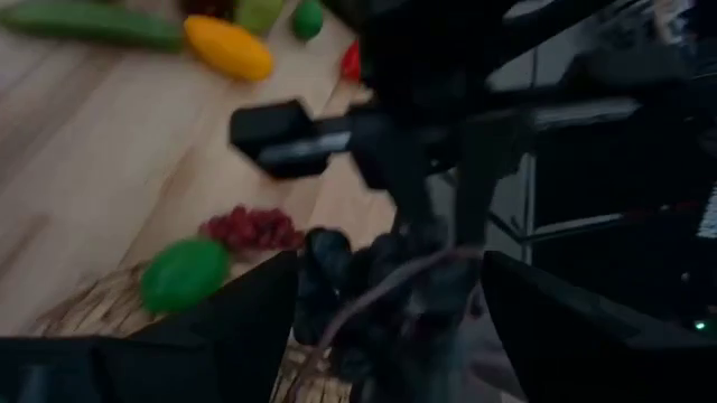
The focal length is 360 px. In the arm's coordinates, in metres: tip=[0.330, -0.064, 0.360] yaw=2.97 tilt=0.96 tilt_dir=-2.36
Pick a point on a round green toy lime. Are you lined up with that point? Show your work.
Round green toy lime: at (185, 274)
Where the gripper would land if lowered vertically: (313, 286)
Offset right in the picture ≈ 0.011 m (measured parallel to the ground, though from here the point appears left of the landing spot)
Offset up in the picture ≈ 0.042 m
Picture right, in the arm's axes = (cos(yaw), sin(yaw)) = (cos(2.97), sin(2.97)) = (-0.985, 0.171)
Picture up, in the arm's axes = (-sin(yaw), cos(yaw)) = (-0.171, -0.985)
Move = offset right * picture right + offset up * picture up = 0.011 * (-0.985, 0.171) + 0.042 * (-0.171, -0.985) = (-0.018, -0.039) m
Target = tip + move = (0.330, -0.064) + (-0.018, -0.039) = (0.312, -0.103) m
Length of the move = sqrt((-0.018)^2 + (-0.039)^2) = 0.043 m
Lined up (within 0.02 m)? 0.043 >= 0.02, so no
